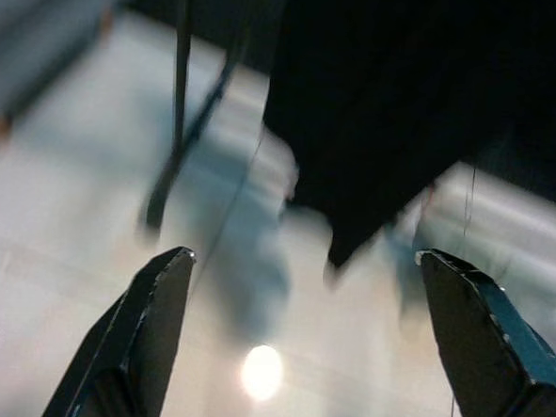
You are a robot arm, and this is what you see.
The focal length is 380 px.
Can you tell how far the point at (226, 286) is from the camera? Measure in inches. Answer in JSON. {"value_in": 30.6}
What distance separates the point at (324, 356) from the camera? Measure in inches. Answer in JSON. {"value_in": 29.5}
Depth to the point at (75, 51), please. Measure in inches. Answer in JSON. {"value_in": 36.5}
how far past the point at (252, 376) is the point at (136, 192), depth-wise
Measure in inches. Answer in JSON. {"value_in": 4.5}
